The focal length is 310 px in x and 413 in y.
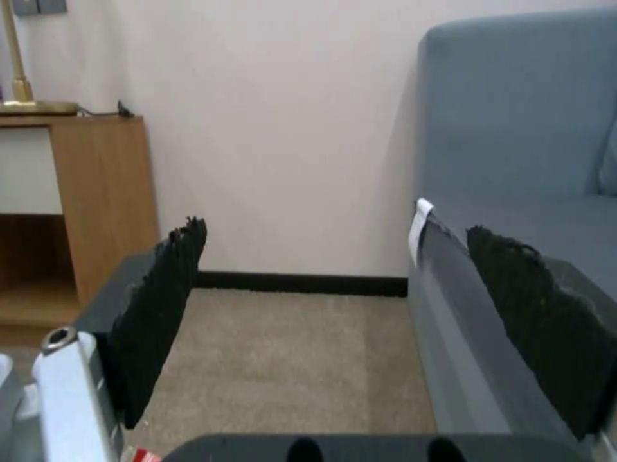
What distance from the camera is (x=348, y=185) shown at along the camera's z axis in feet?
3.167

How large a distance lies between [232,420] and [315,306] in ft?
1.359

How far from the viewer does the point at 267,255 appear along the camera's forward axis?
1044 mm

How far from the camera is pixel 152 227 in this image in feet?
3.394

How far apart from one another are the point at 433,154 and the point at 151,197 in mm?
866

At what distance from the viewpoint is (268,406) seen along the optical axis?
2.091ft

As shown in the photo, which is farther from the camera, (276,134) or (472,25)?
(276,134)

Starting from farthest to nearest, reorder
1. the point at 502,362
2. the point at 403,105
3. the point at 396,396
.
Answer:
the point at 403,105
the point at 396,396
the point at 502,362

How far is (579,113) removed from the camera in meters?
0.656

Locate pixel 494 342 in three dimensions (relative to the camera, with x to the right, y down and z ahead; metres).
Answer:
(0.175, 0.078, 0.295)

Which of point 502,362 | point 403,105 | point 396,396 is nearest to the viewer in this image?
point 502,362

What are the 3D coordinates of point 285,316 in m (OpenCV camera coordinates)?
(-0.068, 0.184, 0.927)

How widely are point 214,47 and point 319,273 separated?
61.6 cm

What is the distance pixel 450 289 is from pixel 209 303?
78.0 cm

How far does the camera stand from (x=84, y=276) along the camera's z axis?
2.540 ft

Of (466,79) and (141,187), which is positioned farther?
(141,187)

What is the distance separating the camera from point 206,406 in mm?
639

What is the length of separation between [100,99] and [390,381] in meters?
1.085

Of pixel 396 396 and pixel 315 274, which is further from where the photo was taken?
pixel 315 274

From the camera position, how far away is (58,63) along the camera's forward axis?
1021mm

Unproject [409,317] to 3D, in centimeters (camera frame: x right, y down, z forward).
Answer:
(29.0, 18.4, 90.3)

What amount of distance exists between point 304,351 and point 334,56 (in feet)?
2.035

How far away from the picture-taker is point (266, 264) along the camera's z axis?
3.446ft
